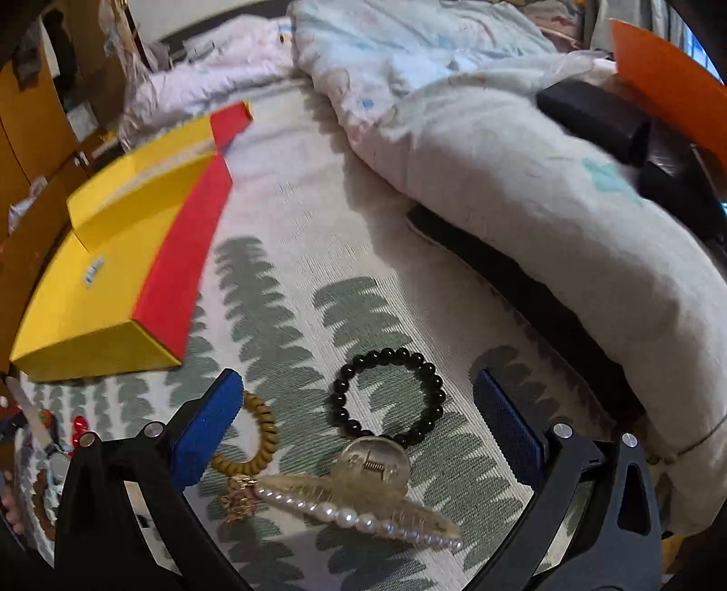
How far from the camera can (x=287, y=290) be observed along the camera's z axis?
0.20 m

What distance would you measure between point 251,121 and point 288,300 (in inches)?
17.84

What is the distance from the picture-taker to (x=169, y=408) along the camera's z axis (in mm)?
152

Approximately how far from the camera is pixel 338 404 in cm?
15.2

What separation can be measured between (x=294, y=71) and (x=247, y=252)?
821 millimetres

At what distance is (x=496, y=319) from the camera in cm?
18.9

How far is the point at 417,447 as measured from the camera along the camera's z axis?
13.7cm

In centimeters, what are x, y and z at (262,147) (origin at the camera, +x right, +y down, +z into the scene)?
(-14.4, -21.7, 36.7)

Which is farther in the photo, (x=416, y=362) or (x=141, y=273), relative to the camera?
(x=141, y=273)

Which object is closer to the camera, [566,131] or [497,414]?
[497,414]

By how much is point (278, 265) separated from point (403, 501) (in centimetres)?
18.7

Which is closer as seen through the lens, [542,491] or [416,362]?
[542,491]

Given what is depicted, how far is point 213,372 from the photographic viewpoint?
0.552 ft

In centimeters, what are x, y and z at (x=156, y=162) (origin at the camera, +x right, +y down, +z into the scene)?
(-41.9, -26.9, 42.7)

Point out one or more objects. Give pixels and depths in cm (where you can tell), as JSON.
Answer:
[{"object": "black bead bracelet", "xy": [386, 400]}, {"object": "orange tray", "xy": [668, 86]}, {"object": "brown bead bracelet", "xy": [40, 509]}, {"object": "rumpled quilt", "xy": [522, 181], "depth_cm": 13.1}, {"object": "tan coil hair tie", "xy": [255, 436]}]

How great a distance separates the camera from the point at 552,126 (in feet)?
0.46

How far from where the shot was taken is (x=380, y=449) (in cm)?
11.7

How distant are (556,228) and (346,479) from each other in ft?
0.51
